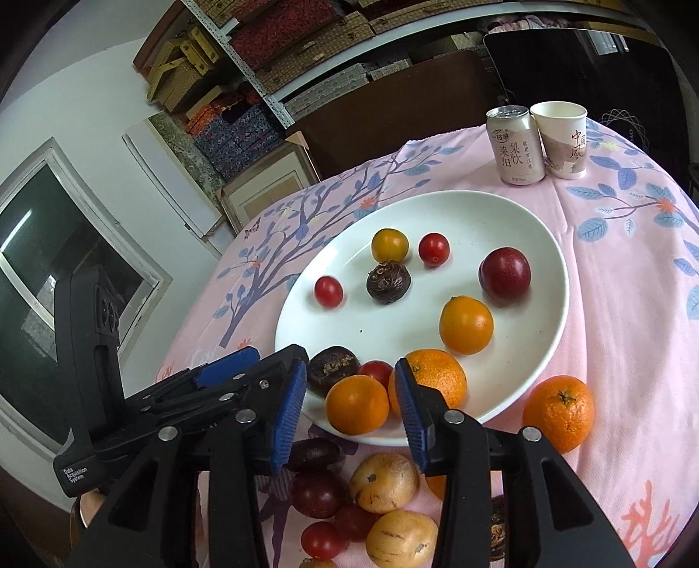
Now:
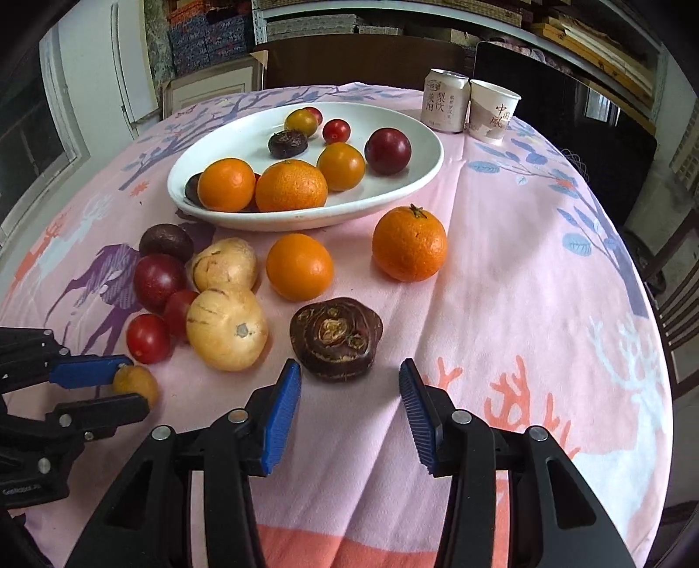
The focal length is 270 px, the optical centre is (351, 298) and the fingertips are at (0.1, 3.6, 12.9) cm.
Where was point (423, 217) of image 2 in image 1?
[572, 400]
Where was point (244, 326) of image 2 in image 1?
[421, 544]
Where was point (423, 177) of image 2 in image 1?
[560, 322]
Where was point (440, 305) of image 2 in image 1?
[586, 465]
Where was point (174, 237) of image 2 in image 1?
[320, 451]
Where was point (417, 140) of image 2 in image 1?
[522, 232]
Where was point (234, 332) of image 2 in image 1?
[413, 552]
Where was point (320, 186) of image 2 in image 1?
[459, 384]
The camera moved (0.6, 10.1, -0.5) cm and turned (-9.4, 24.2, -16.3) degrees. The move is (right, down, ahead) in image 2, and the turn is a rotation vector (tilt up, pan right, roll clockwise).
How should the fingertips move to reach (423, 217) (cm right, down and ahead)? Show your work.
Same point in image 1: (572, 400)
Lens distortion: too large to triangulate
Depth ≈ 14.2 cm
Right of the camera ≈ 4.0 cm
Down from the camera ≈ -4.5 cm
From the fingertips = (right, down, depth) - fingertips = (4.0, -4.5, 14.2) - (0.1, 3.6, 12.9) = (3.9, -8.1, 1.3) cm
Between the fingers? no
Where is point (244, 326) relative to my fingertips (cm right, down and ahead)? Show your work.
Same point in image 1: (421, 544)
Lens distortion: too large to triangulate
Depth ≈ 11.5 cm
Right of the camera ≈ -4.8 cm
Down from the camera ≈ 1.3 cm
From the fingertips = (right, down, depth) - fingertips = (-4.8, 1.3, 11.5) - (0.1, 3.6, 12.9) = (-4.9, -2.3, -1.4) cm
Between the fingers? no
